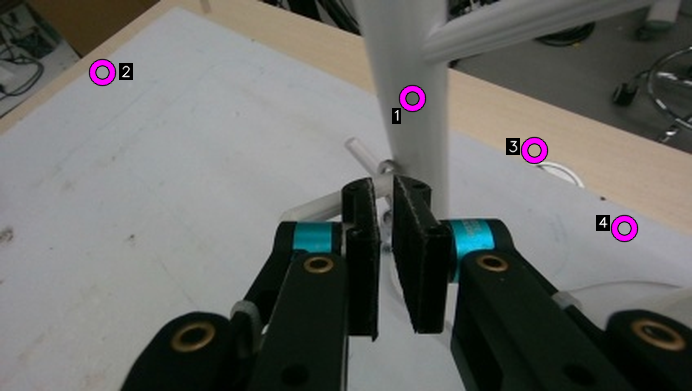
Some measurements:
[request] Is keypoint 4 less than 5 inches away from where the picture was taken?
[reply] nope
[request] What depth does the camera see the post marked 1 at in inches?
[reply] 3.7
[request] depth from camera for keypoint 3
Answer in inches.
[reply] 11.4
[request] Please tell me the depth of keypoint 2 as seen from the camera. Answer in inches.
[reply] 18.9
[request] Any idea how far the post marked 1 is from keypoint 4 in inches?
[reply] 8.7
